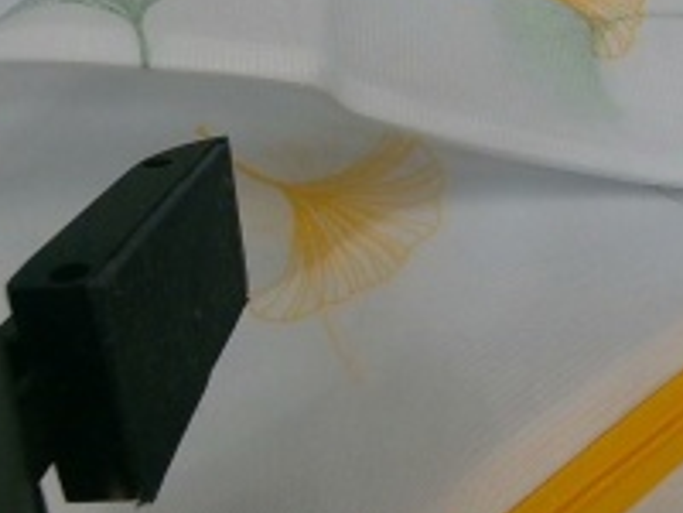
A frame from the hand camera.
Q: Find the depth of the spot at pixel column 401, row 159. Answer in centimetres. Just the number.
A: 17.2
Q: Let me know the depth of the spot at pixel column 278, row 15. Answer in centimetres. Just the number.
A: 15.7
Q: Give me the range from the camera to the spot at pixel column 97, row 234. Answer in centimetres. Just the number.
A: 8.3
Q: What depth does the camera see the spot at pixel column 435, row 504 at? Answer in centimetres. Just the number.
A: 13.6
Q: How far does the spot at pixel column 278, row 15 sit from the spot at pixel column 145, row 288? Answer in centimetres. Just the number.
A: 9.2
